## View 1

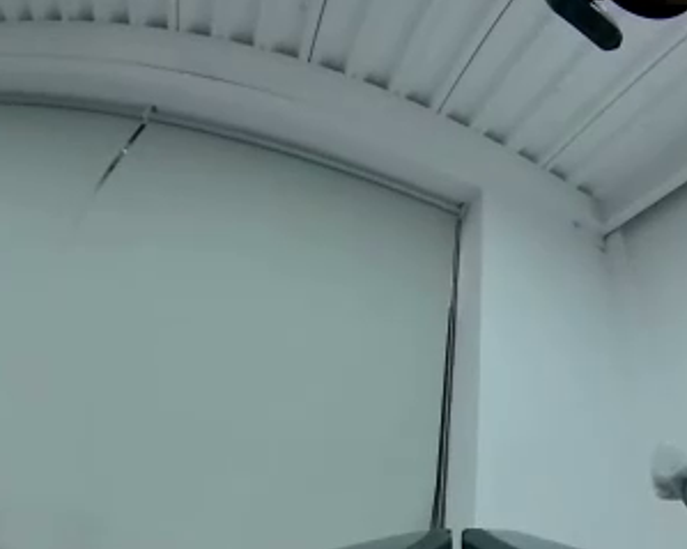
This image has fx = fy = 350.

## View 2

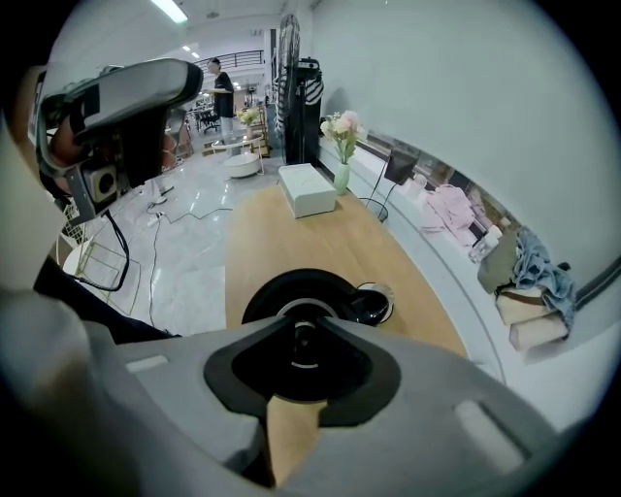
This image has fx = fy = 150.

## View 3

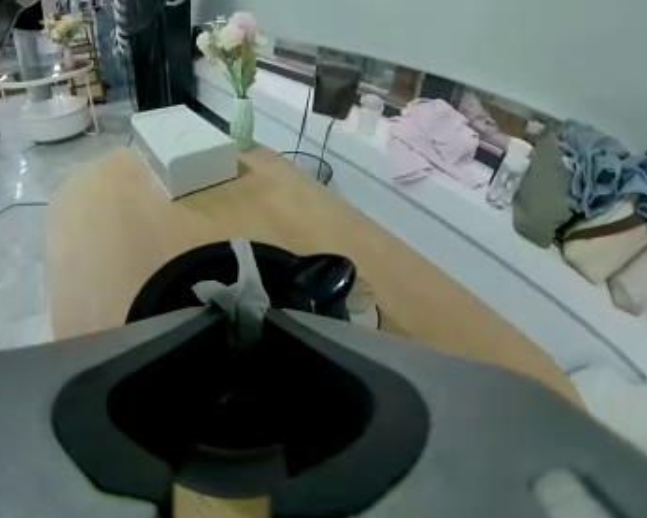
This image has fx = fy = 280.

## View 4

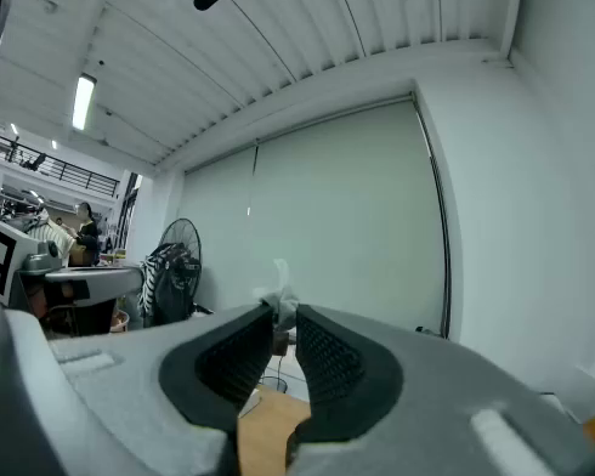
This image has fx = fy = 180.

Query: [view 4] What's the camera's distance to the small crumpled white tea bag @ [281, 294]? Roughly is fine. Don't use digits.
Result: eleven centimetres
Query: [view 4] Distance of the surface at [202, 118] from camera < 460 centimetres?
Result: yes
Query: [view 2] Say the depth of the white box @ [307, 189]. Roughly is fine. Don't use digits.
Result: forty-four centimetres
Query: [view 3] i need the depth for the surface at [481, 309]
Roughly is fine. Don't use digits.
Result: forty-one centimetres
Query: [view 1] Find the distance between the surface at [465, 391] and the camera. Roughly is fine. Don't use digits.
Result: one hundred thirty centimetres
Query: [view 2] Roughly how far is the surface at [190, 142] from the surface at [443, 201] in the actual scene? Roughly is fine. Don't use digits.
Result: four hundred thirty-eight centimetres
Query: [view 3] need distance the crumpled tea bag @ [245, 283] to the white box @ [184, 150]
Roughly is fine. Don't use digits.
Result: thirty-nine centimetres
